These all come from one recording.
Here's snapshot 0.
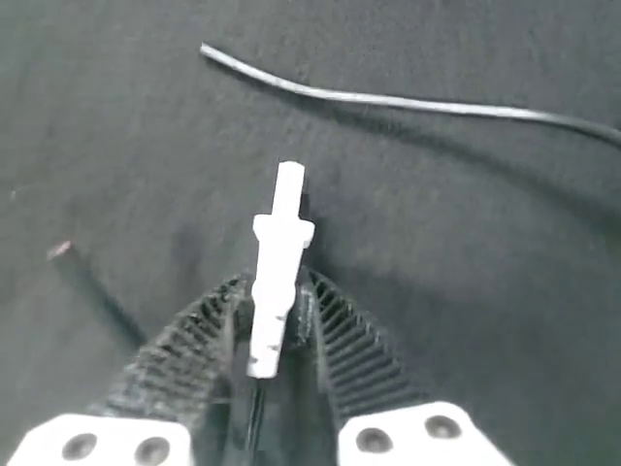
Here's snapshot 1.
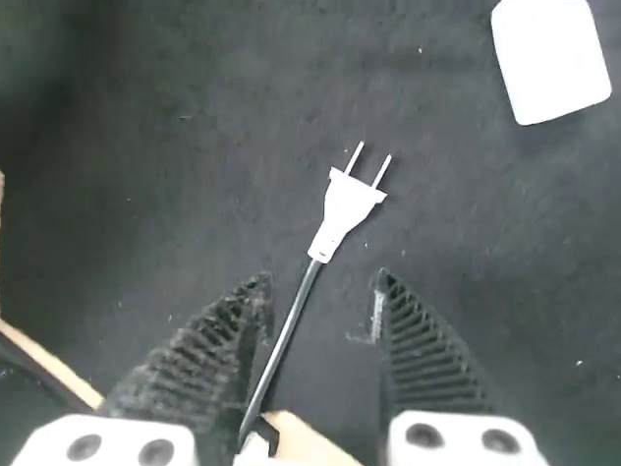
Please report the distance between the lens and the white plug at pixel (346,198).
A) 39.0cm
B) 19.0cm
B) 19.0cm
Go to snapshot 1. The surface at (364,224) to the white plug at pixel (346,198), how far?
1.3cm
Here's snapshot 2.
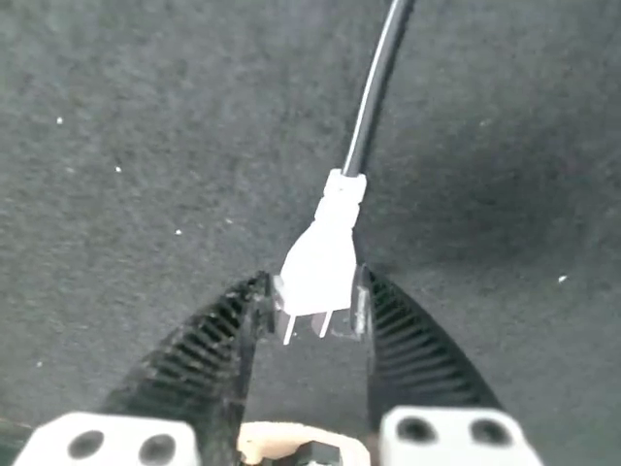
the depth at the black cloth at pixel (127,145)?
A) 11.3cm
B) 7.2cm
A) 11.3cm
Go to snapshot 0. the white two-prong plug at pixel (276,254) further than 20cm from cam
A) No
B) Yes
A) No
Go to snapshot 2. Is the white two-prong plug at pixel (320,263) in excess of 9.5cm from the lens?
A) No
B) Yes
B) Yes
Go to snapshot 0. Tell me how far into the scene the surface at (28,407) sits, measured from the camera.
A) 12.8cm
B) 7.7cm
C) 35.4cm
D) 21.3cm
A) 12.8cm
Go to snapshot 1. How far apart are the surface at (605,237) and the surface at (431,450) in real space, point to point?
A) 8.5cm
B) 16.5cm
B) 16.5cm
